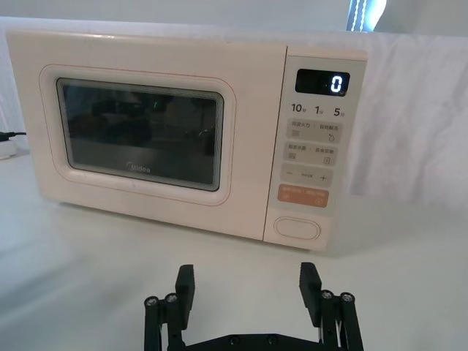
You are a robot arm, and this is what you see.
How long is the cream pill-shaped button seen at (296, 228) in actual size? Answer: around 5.7 cm
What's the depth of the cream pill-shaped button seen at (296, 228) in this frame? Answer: around 36.1 cm
